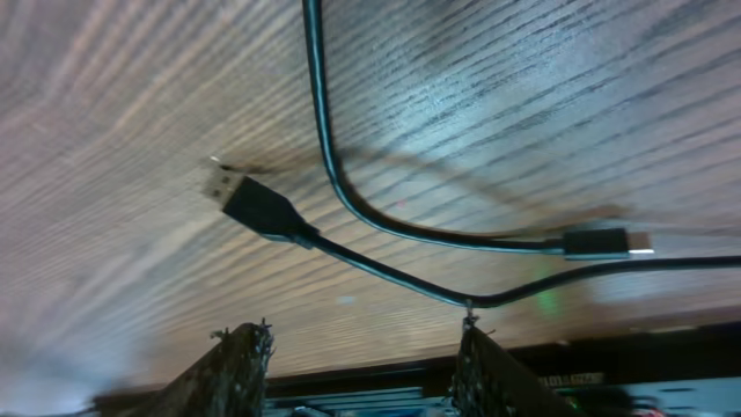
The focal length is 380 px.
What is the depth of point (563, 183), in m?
0.14
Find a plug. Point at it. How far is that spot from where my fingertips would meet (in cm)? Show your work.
Where the fingertips would meet: pixel (366, 344), depth ≈ 9.5 cm
Plug: pixel (256, 206), depth ≈ 13.9 cm
Ahead = object depth − fingertip depth = 13.9 − 9.5 = 4.4 cm
Right of the fingertips ≈ -4.1 cm
Down from the fingertips ≈ -3.5 cm
Straight-line distance = √(ahead² + right² + down²) = √(4.4² + (-4.1)² + (-3.5)²) = 7.0 cm
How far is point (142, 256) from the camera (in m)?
0.20
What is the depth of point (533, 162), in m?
0.13
